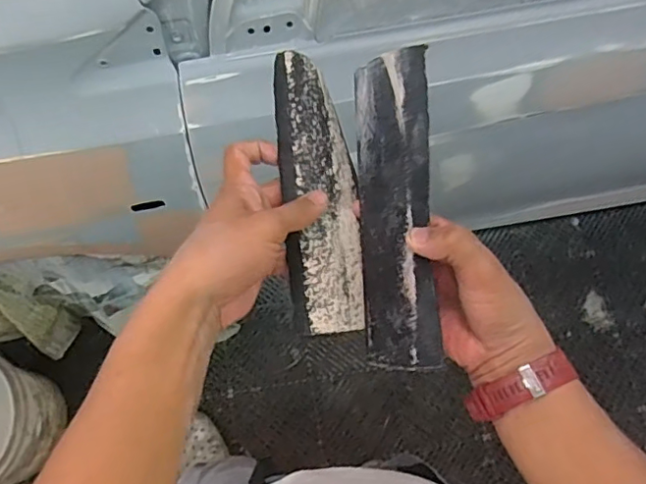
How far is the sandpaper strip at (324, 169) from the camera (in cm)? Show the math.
Edge pixels: (301, 53), (326, 335)
Actual size ≈ 22.6 cm
Size in pixels = sqrt((326 - 301)^2 + (335 - 53)^2) = 283 px
Focal length ≈ 560 px
Distance from the camera = focal length * actual size / size in pixels = 560 * 22.6 / 283 = 44.7 cm
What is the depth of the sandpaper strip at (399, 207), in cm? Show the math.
Edge pixels: (388, 52), (405, 369)
Actual size ≈ 23.9 cm
Size in pixels = sqrt((405 - 388)^2 + (369 - 52)^2) = 317 px
Distance from the camera = focal length * actual size / size in pixels = 560 * 23.9 / 317 = 42.2 cm
